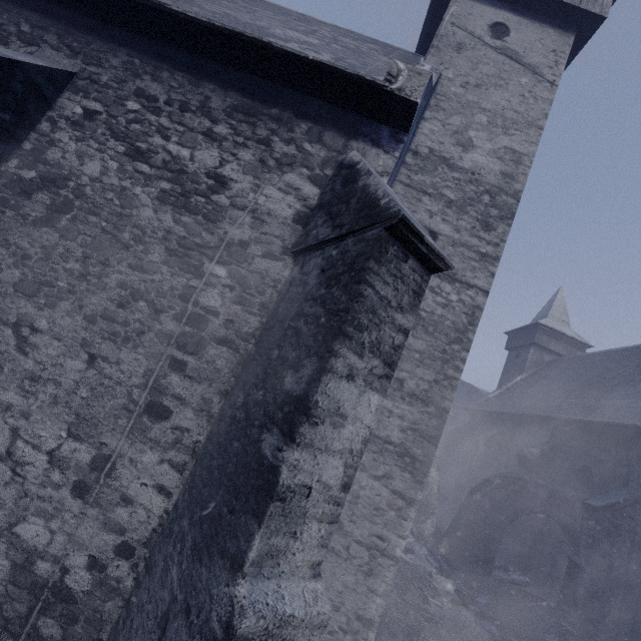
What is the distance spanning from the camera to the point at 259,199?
3.83 metres

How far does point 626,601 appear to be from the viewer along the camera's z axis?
9953 millimetres

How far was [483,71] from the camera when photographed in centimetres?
732

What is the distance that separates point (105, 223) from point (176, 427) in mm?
2479

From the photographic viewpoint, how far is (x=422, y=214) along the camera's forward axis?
21.3 ft

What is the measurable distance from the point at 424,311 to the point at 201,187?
4.28 metres

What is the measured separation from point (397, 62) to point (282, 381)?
3746mm

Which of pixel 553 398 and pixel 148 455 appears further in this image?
pixel 553 398

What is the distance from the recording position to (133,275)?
3.58 meters

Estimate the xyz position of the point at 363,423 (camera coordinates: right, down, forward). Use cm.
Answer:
(31, 74, 230)

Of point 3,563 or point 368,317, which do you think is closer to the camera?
point 368,317

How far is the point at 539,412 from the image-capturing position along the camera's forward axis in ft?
55.5

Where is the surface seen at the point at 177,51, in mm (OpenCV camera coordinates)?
(-1922, -3622, 4316)

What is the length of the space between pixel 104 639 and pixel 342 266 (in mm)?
3832

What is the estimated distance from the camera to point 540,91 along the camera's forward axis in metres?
7.23

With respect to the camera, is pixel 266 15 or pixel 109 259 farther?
pixel 266 15

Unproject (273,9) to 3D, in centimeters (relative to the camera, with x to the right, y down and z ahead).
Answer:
(-123, -824, 849)

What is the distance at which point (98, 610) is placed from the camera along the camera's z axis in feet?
9.36

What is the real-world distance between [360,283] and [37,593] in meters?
3.95

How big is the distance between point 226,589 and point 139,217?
12.1 feet

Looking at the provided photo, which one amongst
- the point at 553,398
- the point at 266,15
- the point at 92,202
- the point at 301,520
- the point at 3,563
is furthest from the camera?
the point at 553,398

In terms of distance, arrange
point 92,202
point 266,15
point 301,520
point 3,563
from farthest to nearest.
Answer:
point 266,15 > point 92,202 > point 3,563 > point 301,520

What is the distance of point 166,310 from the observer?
3494mm
